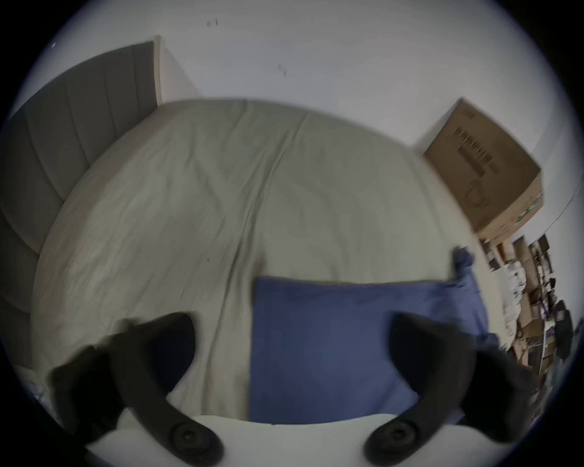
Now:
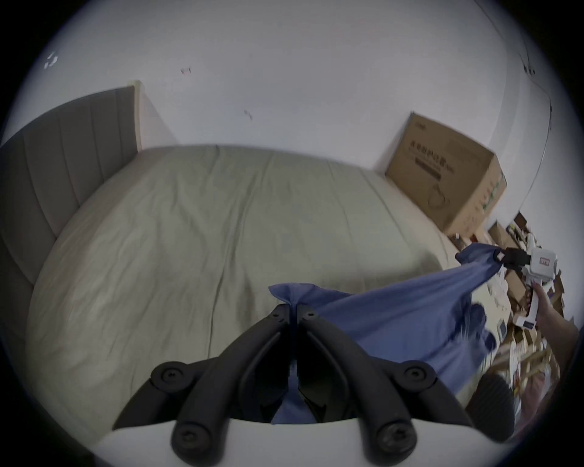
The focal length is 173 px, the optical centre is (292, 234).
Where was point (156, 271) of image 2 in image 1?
[159, 242]
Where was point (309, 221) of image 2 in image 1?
[349, 195]
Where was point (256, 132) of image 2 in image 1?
[291, 88]
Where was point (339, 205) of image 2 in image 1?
[381, 180]
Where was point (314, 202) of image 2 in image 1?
[355, 173]
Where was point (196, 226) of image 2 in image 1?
[212, 187]
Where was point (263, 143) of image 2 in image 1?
[297, 101]
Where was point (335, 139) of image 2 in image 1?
[378, 108]
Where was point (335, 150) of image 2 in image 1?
[375, 119]
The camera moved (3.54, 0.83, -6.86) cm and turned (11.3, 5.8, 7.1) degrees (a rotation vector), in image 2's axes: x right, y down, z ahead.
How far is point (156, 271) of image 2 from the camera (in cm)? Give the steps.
Match in image 1: (159, 242)
Lens distortion: too large to triangulate
Estimated depth ~ 24.4 cm
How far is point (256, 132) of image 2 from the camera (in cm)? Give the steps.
Match in image 1: (291, 88)
Lens distortion: too large to triangulate
Estimated depth ~ 76.0 cm
